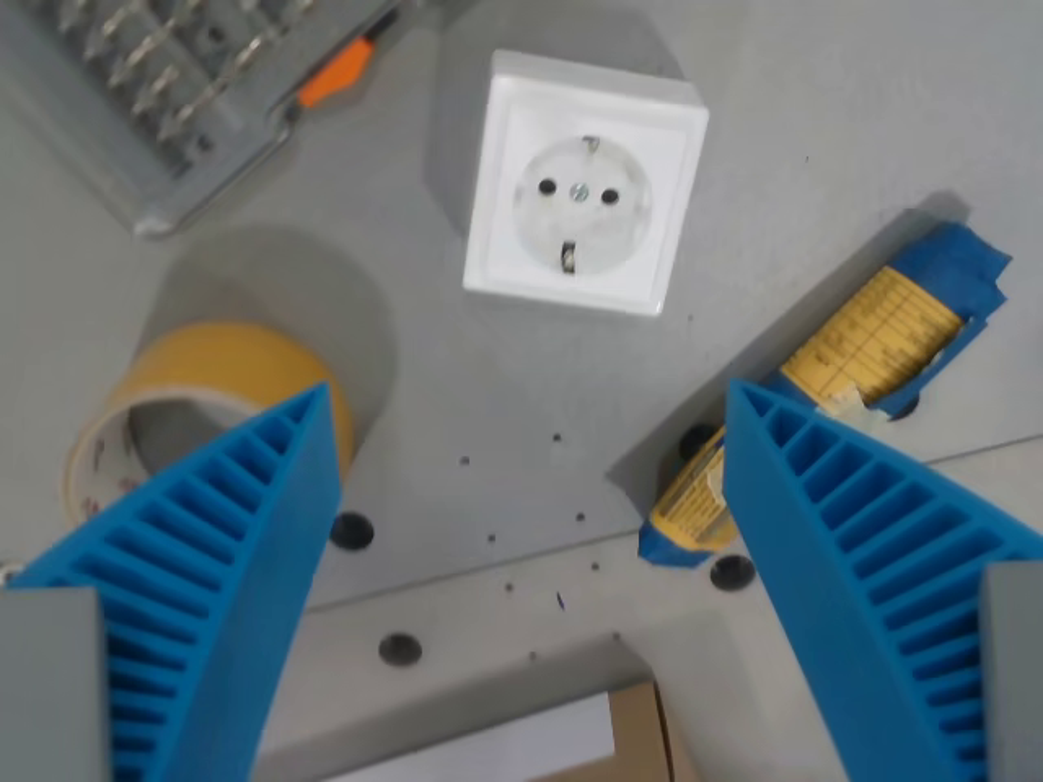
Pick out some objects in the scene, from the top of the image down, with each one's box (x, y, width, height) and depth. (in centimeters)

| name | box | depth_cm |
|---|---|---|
| orange and black tool | [297, 10, 102, 99] | 29.1 |
| white power socket | [464, 51, 245, 265] | 29.3 |
| yellow tape roll | [62, 323, 292, 202] | 31.7 |
| cardboard box | [539, 681, 162, 101] | 38.6 |

